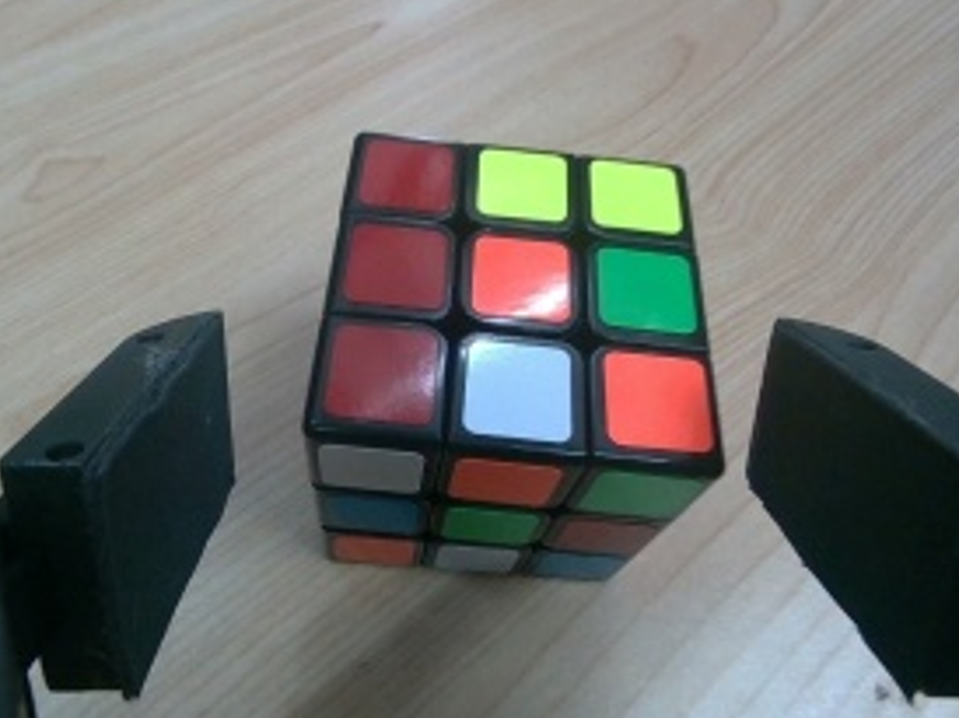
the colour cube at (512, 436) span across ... 5 centimeters
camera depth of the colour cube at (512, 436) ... 10 centimeters
